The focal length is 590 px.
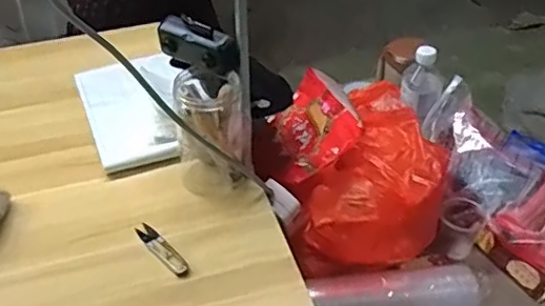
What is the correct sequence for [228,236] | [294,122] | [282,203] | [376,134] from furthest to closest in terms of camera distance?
[294,122] → [376,134] → [282,203] → [228,236]

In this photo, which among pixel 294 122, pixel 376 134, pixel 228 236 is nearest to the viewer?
pixel 228 236

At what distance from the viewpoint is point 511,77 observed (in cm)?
217.7

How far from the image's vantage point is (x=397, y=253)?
32.56 inches

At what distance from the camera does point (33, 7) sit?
4.745 feet

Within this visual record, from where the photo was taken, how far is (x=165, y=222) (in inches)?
28.84

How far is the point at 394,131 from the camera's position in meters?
0.86

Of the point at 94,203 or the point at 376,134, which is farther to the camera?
the point at 376,134

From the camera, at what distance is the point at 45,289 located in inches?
25.54

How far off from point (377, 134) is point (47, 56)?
618 mm

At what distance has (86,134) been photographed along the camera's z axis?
0.87m

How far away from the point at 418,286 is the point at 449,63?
154.7cm

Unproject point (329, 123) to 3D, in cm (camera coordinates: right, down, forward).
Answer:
(8.5, -4.5, 88.5)

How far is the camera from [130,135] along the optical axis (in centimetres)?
84.3

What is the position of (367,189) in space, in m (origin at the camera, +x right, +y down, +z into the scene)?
(0.116, 0.045, 0.724)

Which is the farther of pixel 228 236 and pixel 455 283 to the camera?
pixel 455 283

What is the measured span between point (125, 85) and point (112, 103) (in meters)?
0.04

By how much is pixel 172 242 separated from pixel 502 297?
0.49 metres

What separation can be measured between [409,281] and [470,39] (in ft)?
5.94

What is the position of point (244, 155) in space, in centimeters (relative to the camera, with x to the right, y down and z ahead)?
(-3.7, 0.2, 77.3)

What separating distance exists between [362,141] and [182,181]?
260 millimetres

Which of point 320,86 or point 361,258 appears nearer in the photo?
point 361,258

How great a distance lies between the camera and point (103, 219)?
2.400 ft
